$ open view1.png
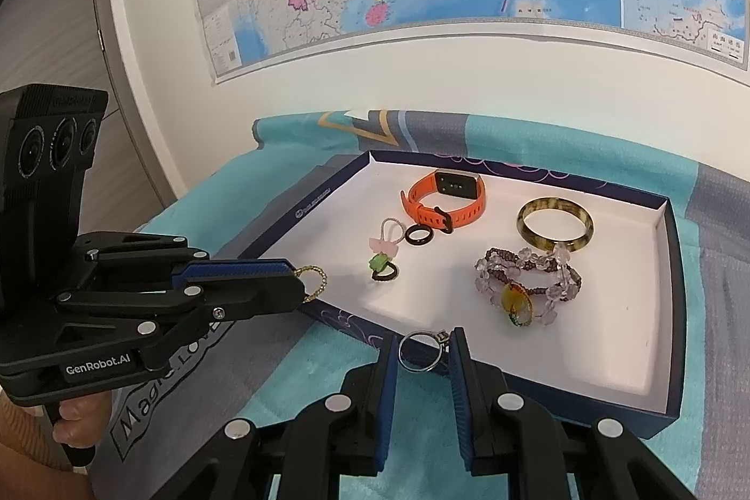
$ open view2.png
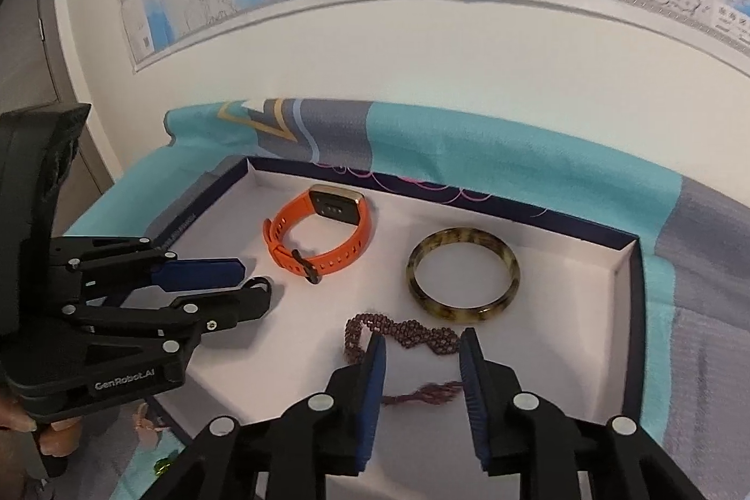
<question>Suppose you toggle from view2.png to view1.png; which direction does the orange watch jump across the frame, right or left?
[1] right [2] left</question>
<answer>1</answer>
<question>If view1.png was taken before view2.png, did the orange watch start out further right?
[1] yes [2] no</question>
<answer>1</answer>
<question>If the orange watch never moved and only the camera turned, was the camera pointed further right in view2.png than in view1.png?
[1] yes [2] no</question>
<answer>1</answer>
